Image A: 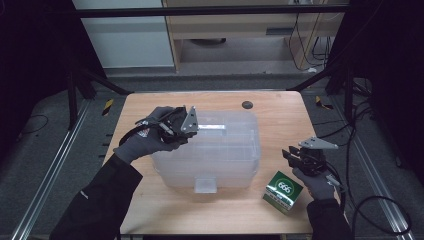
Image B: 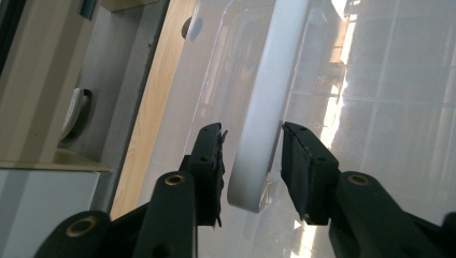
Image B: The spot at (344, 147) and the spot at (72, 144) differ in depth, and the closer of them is the spot at (344, 147).
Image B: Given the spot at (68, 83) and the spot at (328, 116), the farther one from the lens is the spot at (68, 83).
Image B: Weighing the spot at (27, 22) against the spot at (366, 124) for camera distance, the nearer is the spot at (366, 124).
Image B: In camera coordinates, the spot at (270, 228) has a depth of 29 centimeters.
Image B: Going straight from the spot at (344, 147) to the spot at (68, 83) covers 134 centimeters.
